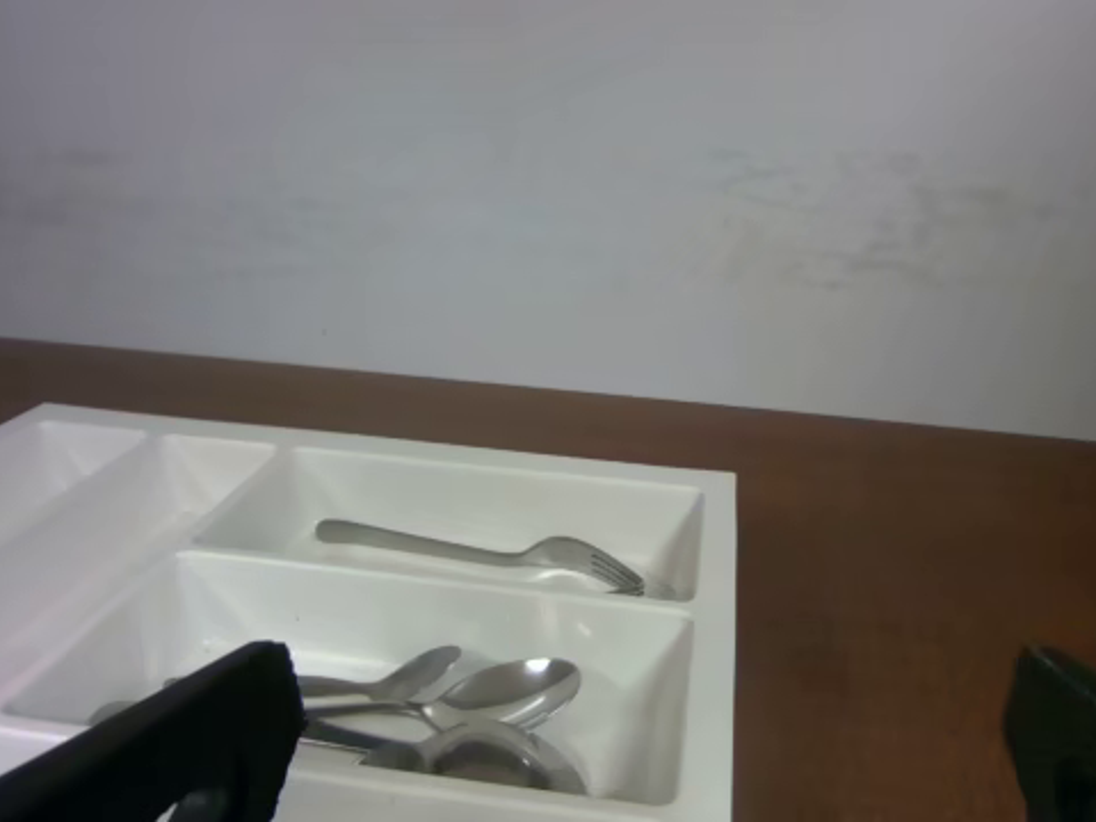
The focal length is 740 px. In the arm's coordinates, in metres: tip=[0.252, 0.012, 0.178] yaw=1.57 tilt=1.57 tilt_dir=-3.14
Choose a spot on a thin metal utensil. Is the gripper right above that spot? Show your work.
Thin metal utensil: at (562, 551)
Going straight down, the gripper lands: below the image
Gap right in the image ≈ -0.038 m
Gap up in the image ≈ 0.270 m
Image right, in the arm's axes = (cos(yaw), sin(yaw)) = (cos(1.57), sin(1.57)) = (0.001, 1.000)
Image up, in the arm's axes = (-sin(yaw), cos(yaw)) = (-1.000, 0.001)
Move = gap right × image right + gap up × image up = -0.038 × (0.001, 1.000) + 0.270 × (-1.000, 0.001) = (-0.270, -0.038) m
New position = tip + move = (0.252, 0.012) + (-0.270, -0.038) = (-0.018, -0.026) m
Length of the move = √((-0.270)² + (-0.038)²) = 0.273 m
Lined up (within 0.02 m)? 0.273 ≥ 0.02, so no
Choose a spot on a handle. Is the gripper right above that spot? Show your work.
Handle: at (339, 533)
Going straight down, the gripper lands: below the image
Gap right in the image ≈ -0.168 m
Gap up in the image ≈ 0.283 m
Image right, in the arm's axes = (cos(yaw), sin(yaw)) = (cos(1.57), sin(1.57)) = (0.001, 1.000)
Image up, in the arm's axes = (-sin(yaw), cos(yaw)) = (-1.000, 0.001)
Move = gap right × image right + gap up × image up = -0.168 × (0.001, 1.000) + 0.283 × (-1.000, 0.001) = (-0.283, -0.168) m
New position = tip + move = (0.252, 0.012) + (-0.283, -0.168) = (-0.031, -0.156) m
Length of the move = √((-0.283)² + (-0.168)²) = 0.329 m
Lined up (within 0.02 m)? 0.329 ≥ 0.02, so no
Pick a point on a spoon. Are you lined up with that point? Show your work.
Spoon: at (517, 692)
Going straight down, the gripper lands: below the image
Gap right in the image ≈ -0.045 m
Gap up in the image ≈ 0.161 m
Image right, in the arm's axes = (cos(yaw), sin(yaw)) = (cos(1.57), sin(1.57)) = (0.001, 1.000)
Image up, in the arm's axes = (-sin(yaw), cos(yaw)) = (-1.000, 0.001)
Move = gap right × image right + gap up × image up = -0.045 × (0.001, 1.000) + 0.161 × (-1.000, 0.001) = (-0.161, -0.045) m
New position = tip + move = (0.252, 0.012) + (-0.161, -0.045) = (0.091, -0.033) m
Length of the move = √((-0.161)² + (-0.045)²) = 0.167 m
Lined up (within 0.02 m)? 0.167 ≥ 0.02, so no
